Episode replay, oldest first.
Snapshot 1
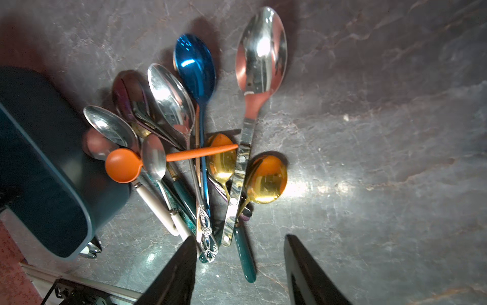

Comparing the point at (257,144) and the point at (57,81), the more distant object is the point at (57,81).
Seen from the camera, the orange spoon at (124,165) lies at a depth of 21.3 cm.
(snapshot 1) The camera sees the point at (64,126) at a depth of 20.8 cm.
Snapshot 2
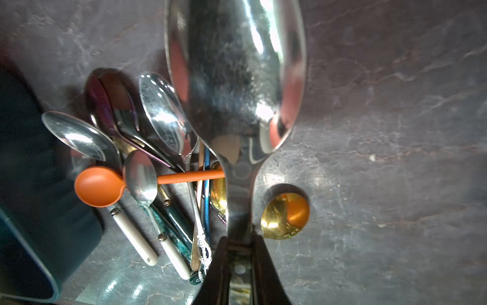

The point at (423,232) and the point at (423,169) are 5.9 cm apart.
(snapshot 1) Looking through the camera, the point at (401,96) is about 12.7 cm away.
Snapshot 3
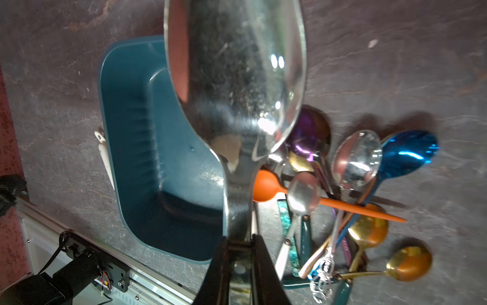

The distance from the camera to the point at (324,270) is 21.4 cm.
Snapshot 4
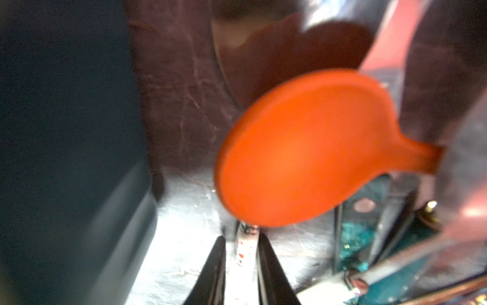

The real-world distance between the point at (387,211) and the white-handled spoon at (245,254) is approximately 6.6 cm.
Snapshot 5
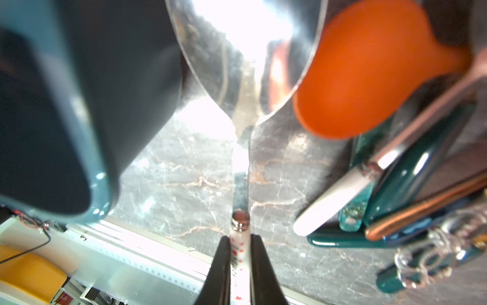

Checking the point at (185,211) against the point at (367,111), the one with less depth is the point at (367,111).
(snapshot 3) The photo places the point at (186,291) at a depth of 34.4 cm.
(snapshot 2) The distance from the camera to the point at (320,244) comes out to 17.3 cm.
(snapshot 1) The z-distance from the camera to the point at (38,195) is 26.2 cm.
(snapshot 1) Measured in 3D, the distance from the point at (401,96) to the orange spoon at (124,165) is 28.4 cm.
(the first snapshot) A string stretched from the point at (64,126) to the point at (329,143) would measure 29.9 cm.
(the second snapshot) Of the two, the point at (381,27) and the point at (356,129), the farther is the point at (356,129).
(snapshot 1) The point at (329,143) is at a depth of 15.2 cm.
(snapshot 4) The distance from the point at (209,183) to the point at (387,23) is 7.4 cm.
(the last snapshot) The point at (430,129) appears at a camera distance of 7.1 cm.
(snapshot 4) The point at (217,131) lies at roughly 6.2 cm from the camera.
